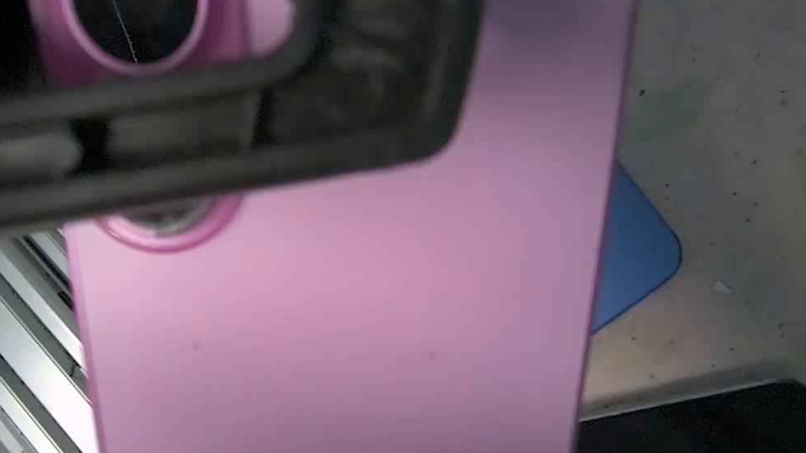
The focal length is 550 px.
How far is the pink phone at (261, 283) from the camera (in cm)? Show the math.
Real size ≈ 6.3 cm
Edges: (72, 257), (588, 329)
Apparent size = √((588 - 72)² + (329 - 257)²) = 521 px
Distance from the camera = focal length × real size / apparent size = 550 × 6.3 / 521 = 6.7 cm
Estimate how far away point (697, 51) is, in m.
0.22
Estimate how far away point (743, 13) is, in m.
0.21
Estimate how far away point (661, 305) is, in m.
0.22
